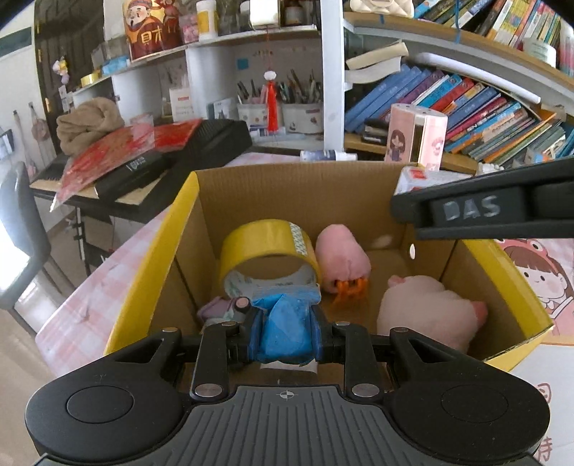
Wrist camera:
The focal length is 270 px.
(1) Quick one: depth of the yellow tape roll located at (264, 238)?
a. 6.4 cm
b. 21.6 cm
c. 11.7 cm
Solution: b. 21.6 cm
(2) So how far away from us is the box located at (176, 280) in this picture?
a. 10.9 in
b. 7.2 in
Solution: b. 7.2 in
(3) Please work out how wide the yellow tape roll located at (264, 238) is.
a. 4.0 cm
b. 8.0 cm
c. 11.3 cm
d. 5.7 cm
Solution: b. 8.0 cm
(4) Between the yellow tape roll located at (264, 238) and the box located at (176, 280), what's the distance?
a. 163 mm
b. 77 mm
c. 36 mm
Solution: b. 77 mm
